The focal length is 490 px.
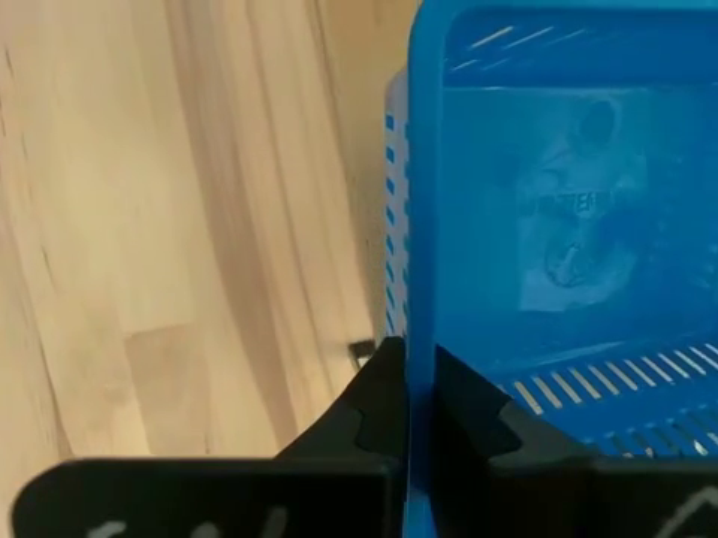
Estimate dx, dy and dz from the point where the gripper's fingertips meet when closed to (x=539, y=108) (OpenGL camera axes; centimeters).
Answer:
(5.9, 8.3, -8.4)

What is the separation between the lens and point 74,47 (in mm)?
291

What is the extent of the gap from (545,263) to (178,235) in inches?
8.52

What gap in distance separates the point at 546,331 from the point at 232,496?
0.206 meters

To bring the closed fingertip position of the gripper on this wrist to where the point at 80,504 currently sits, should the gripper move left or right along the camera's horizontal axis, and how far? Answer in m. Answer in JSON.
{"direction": "left", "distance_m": 0.033}

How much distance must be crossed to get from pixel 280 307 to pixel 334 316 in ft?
0.117

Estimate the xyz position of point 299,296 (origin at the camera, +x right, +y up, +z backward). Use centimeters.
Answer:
(-3.8, -1.8, -31.8)

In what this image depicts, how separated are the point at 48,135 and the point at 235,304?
149 mm

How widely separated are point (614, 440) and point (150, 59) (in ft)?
1.045

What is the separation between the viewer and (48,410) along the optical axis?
302 millimetres

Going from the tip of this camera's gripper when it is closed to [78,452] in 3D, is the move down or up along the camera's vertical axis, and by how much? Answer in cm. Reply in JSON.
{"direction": "down", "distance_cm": 9.6}

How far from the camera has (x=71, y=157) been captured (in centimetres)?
29.4

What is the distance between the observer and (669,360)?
0.225m

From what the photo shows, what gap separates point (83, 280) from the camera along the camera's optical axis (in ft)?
0.983

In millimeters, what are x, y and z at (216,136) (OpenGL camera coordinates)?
(-89, 82, -305)

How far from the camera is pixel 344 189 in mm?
317

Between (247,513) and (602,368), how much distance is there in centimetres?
22.1

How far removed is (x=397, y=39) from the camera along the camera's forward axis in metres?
0.315

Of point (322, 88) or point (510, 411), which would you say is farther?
point (322, 88)

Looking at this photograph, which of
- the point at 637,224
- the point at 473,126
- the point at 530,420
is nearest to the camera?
the point at 530,420

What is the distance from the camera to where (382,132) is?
1.041ft

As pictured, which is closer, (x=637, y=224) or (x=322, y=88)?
(x=637, y=224)

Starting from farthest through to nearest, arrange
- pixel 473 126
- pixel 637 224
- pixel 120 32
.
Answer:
pixel 120 32 → pixel 637 224 → pixel 473 126

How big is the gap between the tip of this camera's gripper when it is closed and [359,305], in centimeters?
21.4

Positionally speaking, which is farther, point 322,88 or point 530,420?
point 322,88

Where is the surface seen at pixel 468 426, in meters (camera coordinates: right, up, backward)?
(0.015, -0.022, -0.067)

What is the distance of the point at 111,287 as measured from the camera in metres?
0.302
